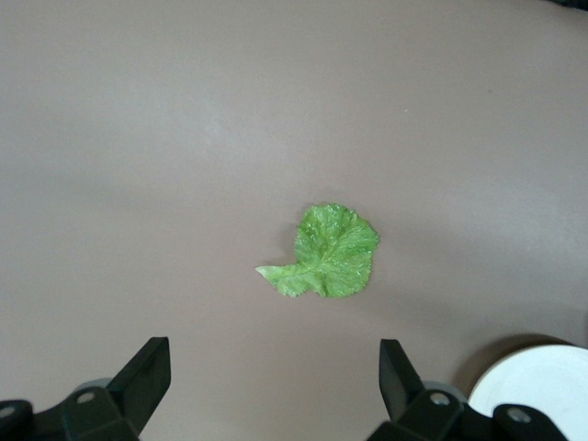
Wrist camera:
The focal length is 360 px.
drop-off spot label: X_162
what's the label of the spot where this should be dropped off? it should be dropped off at X_162.
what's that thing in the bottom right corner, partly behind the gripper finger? it's a round, flat-looking white object that's partly cut off by the edge of the photo.
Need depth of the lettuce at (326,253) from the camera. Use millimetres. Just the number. 488
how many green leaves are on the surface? just one
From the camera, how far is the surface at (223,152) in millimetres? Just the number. 492
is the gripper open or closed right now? it's open, with a wide gap between the two black fingers.
